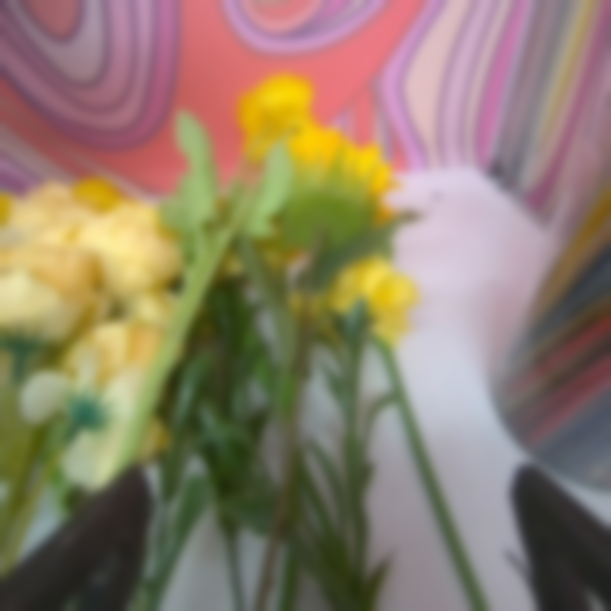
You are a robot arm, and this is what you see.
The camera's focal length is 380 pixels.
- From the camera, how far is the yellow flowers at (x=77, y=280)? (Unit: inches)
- 6.6 inches
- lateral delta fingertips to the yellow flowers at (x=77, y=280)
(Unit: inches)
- 4.4 inches left
